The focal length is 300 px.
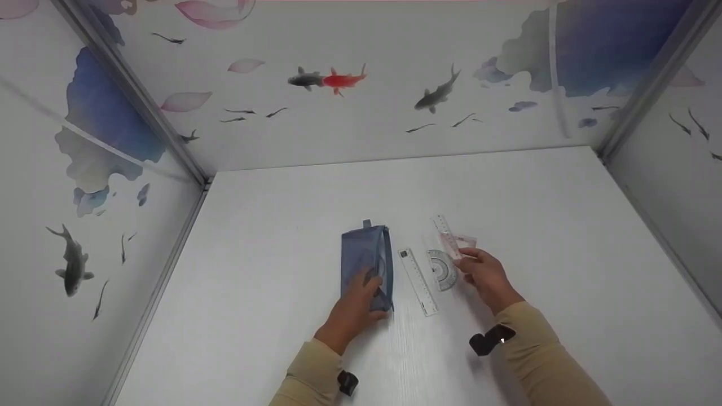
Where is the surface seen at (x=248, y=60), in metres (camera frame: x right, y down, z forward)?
(-0.247, -0.326, 0.689)

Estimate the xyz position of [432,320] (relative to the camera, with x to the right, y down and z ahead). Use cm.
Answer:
(15.2, 23.4, 59.5)

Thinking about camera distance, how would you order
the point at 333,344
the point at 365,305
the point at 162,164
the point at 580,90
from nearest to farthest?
the point at 333,344 < the point at 365,305 < the point at 580,90 < the point at 162,164

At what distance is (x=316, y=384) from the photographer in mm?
444

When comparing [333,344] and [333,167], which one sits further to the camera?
[333,167]

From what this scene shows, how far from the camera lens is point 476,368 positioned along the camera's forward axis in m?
0.535

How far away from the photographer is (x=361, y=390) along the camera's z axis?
21.06 inches

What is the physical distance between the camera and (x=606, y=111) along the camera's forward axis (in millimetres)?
766

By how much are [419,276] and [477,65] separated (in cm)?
49.4

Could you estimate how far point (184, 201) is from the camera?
2.992 ft

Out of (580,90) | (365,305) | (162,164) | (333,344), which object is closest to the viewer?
(333,344)

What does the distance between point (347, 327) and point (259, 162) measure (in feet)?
1.993

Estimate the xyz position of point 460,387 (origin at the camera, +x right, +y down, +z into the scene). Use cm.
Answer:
(18.2, 32.0, 51.7)

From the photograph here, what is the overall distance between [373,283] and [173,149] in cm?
69.7

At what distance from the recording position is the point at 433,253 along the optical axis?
2.257 feet

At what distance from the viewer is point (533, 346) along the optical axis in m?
0.426

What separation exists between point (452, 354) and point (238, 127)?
758 millimetres

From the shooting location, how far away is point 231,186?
0.908m

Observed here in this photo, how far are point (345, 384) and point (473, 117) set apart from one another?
684 mm

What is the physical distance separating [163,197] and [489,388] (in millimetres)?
884

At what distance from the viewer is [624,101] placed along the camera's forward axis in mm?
745

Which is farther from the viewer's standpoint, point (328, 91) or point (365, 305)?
point (328, 91)
